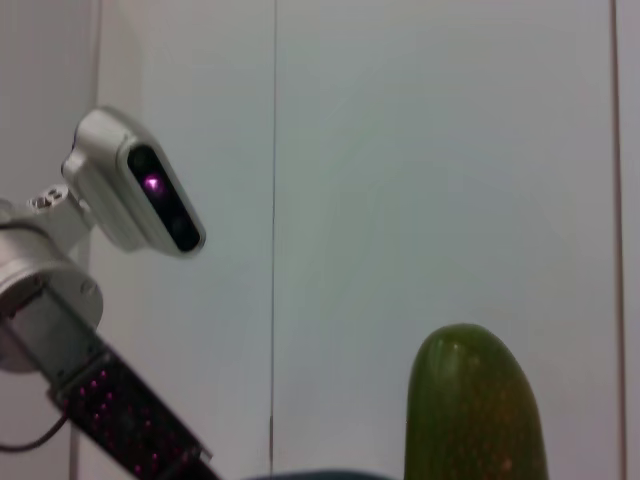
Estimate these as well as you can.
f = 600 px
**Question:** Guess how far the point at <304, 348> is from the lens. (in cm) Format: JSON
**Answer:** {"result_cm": 58.3}

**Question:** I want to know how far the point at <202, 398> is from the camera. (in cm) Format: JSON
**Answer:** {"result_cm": 75.2}

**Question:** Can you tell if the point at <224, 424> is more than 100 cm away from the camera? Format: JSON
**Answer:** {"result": false}

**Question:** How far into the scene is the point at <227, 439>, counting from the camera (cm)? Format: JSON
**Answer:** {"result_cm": 69.2}

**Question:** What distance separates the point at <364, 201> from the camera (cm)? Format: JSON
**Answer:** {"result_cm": 52.4}

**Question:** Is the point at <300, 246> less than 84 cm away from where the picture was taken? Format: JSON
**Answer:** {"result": true}

